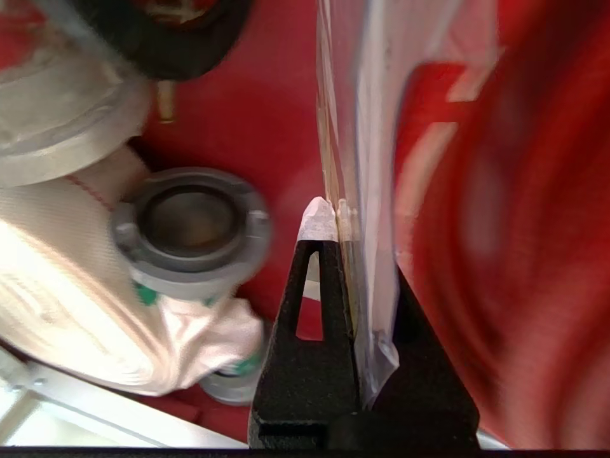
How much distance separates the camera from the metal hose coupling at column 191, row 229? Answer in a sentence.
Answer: The distance from the camera to the metal hose coupling at column 191, row 229 is 10.8 in.
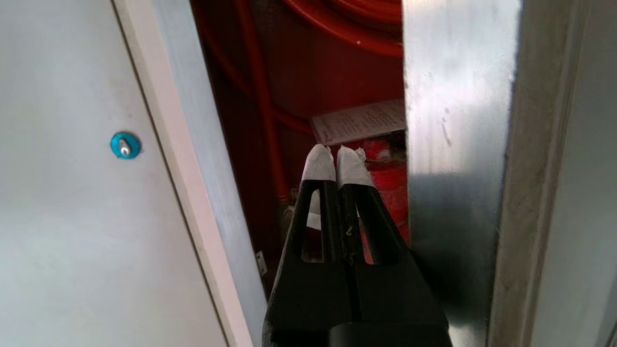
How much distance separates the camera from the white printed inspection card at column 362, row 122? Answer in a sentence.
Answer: The distance from the camera to the white printed inspection card at column 362, row 122 is 19.2 in.
